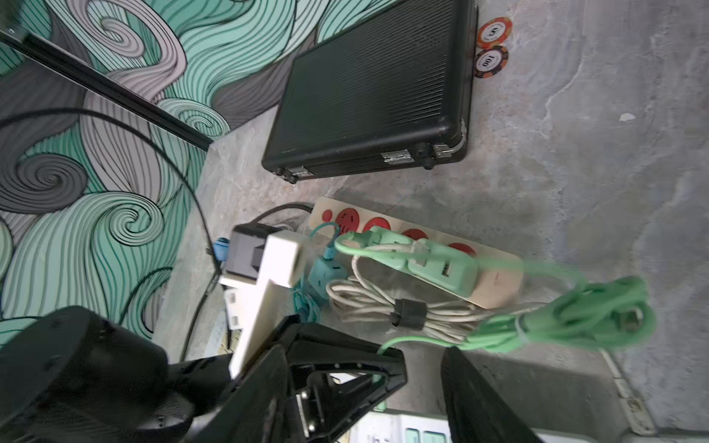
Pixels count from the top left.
Prompt: Which one is less deep in the scene, the spot at (524,281) or the green adapter @ (441,268)?
Response: The green adapter @ (441,268).

Prompt: Looking at this photo, what's the depth of the power strip @ (498,285), in inches? Roughly is fine.
Response: 8 in.

Prompt: Tell me: the spot at (161,221) or the spot at (315,159), which is nearer the camera?
Response: The spot at (315,159).

Prompt: Pick the farther one: the spot at (141,160) or the spot at (425,140).
Response: The spot at (141,160).

Prompt: In three-dimensional space, how far apart are the green adapter @ (441,268) and the power strip @ (498,285), in inches? Roughly is fine.
Response: 2 in.

Prompt: What's the depth of the spot at (486,340) in this frame, in inches? Roughly is fine.
Response: 7 in.

Prompt: If you measured straight from the spot at (425,140) to the spot at (424,374) with a ruler, what would you get, in inches? Roughly is fine.
Response: 8 in.

